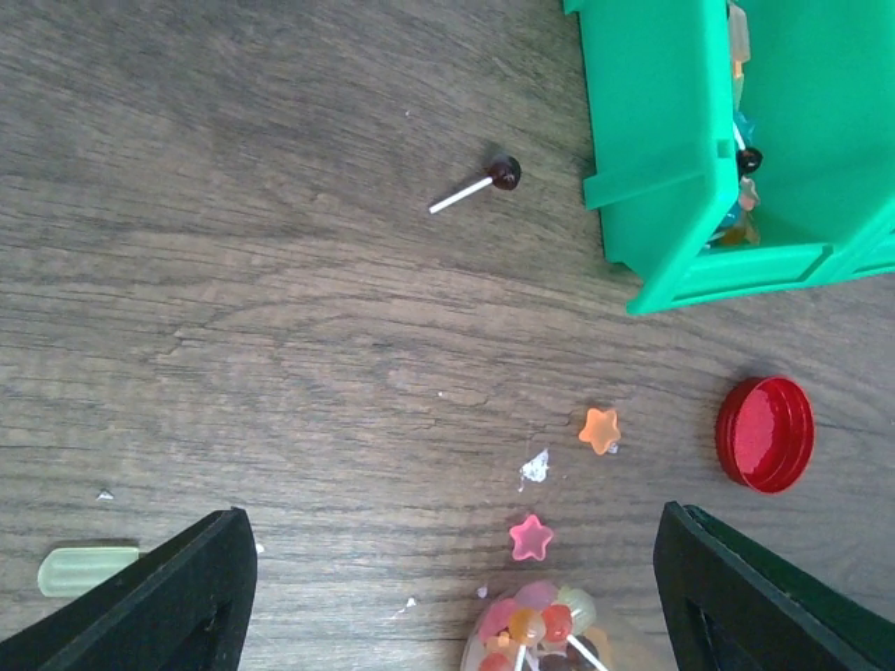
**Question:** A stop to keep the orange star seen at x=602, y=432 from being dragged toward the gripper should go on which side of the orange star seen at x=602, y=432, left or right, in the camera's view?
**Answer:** left

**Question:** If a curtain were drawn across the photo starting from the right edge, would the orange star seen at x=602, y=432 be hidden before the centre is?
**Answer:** yes

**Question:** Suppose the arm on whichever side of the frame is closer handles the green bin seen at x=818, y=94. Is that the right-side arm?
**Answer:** yes

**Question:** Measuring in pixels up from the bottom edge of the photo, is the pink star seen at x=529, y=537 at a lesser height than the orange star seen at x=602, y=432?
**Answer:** yes

